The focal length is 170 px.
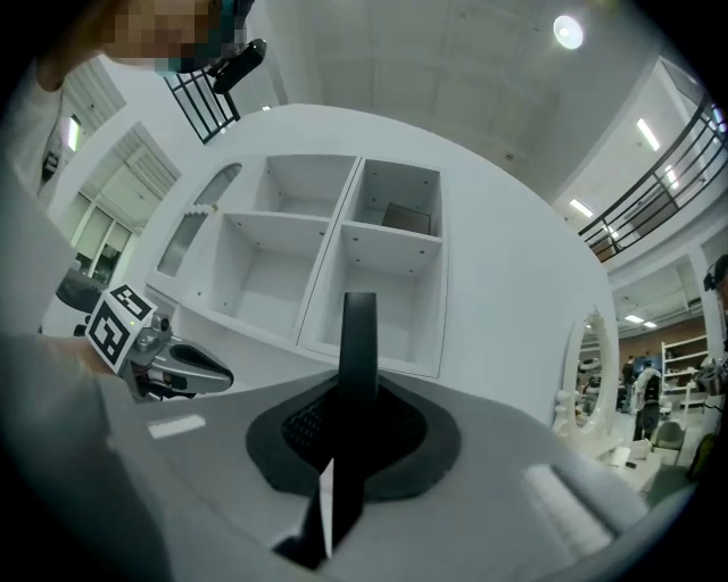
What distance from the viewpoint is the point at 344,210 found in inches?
17.59

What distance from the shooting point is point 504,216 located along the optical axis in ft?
2.513

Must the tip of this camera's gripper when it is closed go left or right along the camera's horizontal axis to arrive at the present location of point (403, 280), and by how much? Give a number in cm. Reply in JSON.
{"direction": "right", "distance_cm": 16.3}

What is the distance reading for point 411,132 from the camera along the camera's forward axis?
1.047m

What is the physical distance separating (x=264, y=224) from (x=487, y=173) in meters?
1.388

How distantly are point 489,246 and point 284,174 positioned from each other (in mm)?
1004

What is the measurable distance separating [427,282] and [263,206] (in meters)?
0.742

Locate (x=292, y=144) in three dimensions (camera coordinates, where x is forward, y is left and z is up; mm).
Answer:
(924, 465, 960)

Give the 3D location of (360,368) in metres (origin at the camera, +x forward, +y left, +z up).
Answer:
(0.077, 0.001, -0.039)

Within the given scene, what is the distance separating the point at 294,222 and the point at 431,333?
0.477m

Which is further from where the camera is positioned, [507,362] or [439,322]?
[507,362]

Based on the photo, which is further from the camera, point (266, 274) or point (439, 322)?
point (266, 274)

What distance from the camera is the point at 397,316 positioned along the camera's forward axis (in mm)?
590

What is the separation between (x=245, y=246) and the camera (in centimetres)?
61.5

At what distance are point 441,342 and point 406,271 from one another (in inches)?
12.64

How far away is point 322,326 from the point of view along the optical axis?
444 mm

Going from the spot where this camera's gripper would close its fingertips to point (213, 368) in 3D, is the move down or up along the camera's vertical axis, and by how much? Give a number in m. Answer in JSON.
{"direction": "down", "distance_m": 0.057}

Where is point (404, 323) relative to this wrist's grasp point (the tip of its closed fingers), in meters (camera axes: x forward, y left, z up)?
(0.473, -0.155, -0.076)

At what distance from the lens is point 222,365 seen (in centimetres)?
19.0

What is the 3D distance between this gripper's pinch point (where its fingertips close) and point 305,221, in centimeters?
45.0

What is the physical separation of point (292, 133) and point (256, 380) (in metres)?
1.576

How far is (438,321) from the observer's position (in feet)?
1.127

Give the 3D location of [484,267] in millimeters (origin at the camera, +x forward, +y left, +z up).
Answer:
(656, -533, 82)

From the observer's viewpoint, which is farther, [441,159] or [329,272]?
[441,159]

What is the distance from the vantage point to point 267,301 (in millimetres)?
628

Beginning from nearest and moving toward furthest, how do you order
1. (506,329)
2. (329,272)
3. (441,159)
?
1. (329,272)
2. (506,329)
3. (441,159)

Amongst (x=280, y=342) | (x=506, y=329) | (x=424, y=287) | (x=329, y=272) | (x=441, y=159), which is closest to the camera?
(x=280, y=342)
